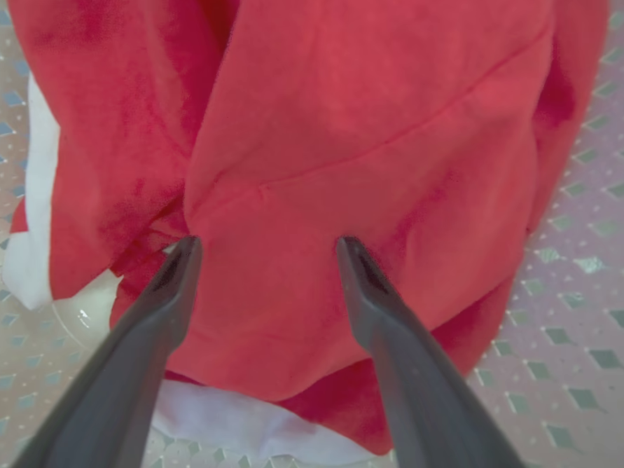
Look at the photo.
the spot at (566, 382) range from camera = 11 centimeters
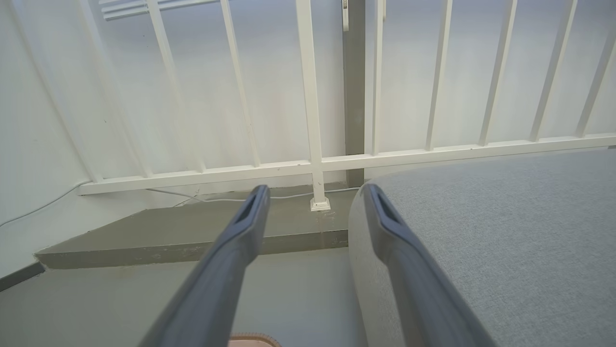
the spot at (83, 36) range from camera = 73 centimeters
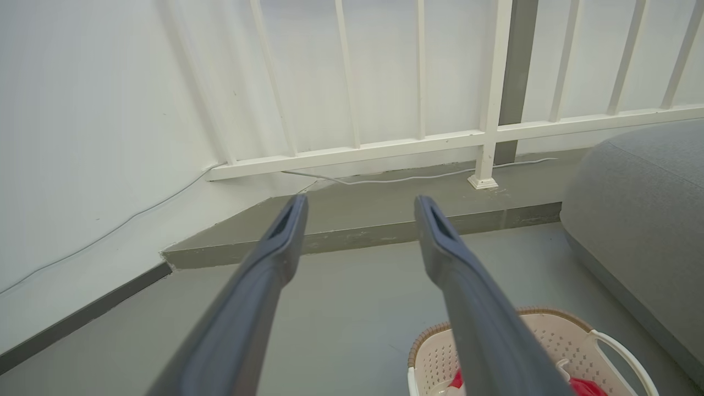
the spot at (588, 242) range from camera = 54 centimeters
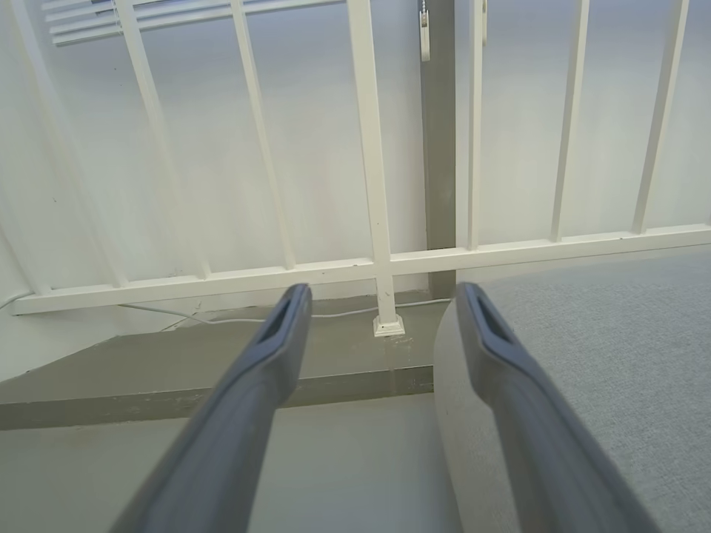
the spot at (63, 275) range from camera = 89 centimeters
